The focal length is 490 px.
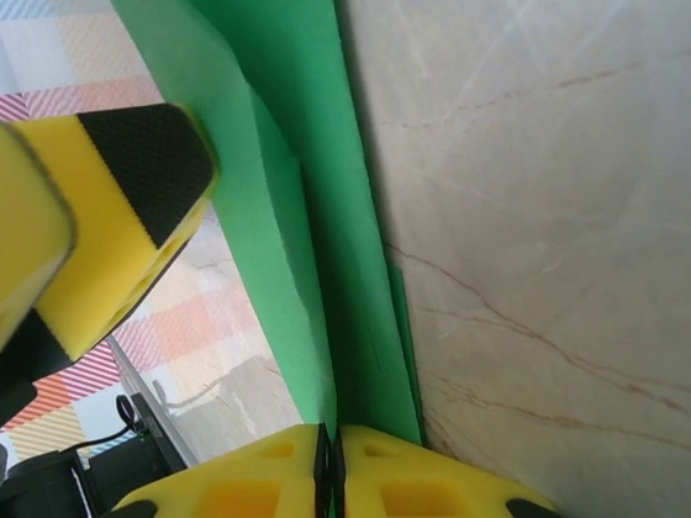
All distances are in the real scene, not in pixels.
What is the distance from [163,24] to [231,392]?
0.440 ft

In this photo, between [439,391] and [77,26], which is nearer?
[439,391]

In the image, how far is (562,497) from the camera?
6.1 cm

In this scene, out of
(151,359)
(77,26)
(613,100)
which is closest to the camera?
(613,100)

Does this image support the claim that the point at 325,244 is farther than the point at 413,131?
Yes

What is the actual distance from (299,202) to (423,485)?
0.048 m

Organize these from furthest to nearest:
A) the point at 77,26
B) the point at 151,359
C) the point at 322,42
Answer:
the point at 151,359, the point at 77,26, the point at 322,42

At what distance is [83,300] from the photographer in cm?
9.9

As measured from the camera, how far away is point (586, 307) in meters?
0.050

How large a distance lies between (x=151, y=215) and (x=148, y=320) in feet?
0.751

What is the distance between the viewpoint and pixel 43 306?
10.0cm

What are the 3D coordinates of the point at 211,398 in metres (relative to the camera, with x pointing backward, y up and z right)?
(-0.217, -0.064, -0.061)

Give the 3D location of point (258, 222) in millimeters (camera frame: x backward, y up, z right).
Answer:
(-90, 7, -16)

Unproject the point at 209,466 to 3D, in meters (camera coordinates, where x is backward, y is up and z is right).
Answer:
(-0.071, -0.031, -0.020)

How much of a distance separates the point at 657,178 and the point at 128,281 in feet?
0.299

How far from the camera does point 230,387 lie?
0.182m

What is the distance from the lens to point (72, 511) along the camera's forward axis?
38.9cm

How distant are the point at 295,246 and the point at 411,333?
0.080 feet

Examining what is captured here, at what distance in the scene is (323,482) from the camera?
0.078 m

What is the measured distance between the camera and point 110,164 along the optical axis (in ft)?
0.286

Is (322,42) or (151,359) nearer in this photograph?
(322,42)

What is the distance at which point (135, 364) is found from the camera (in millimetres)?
472

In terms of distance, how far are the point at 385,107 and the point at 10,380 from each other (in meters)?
0.109
